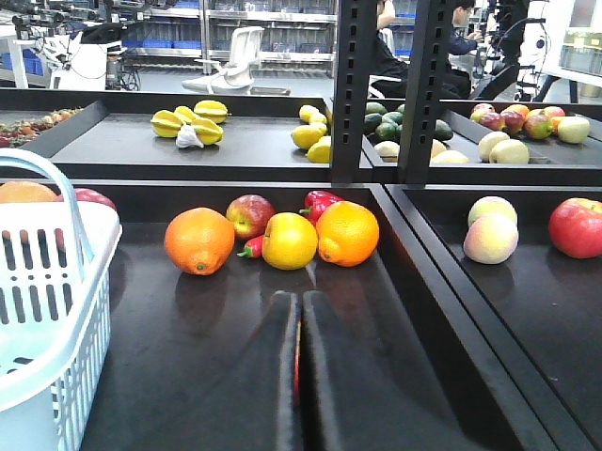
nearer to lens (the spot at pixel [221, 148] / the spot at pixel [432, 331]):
the spot at pixel [432, 331]
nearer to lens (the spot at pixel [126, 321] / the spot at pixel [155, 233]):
the spot at pixel [126, 321]
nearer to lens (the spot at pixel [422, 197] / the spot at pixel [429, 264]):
the spot at pixel [429, 264]
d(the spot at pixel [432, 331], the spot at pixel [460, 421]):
9.8cm
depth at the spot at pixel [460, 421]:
42.6cm
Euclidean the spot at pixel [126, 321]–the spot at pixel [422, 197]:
53.0cm
